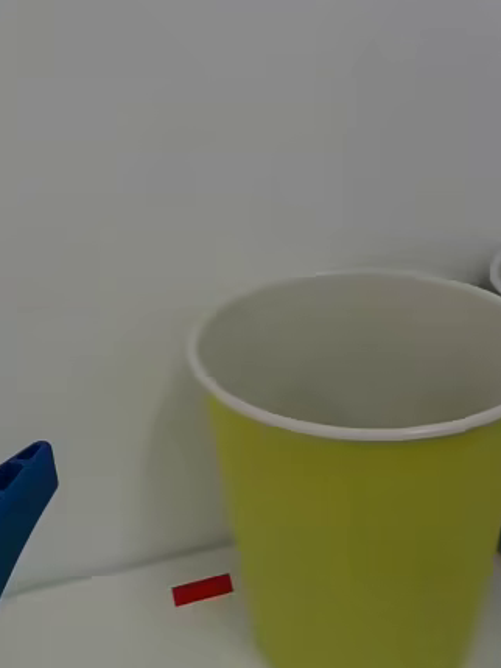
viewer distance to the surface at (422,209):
45.4 centimetres
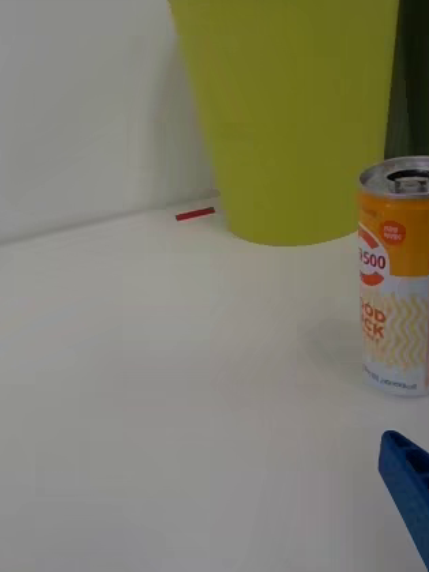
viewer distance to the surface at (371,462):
28.3 centimetres
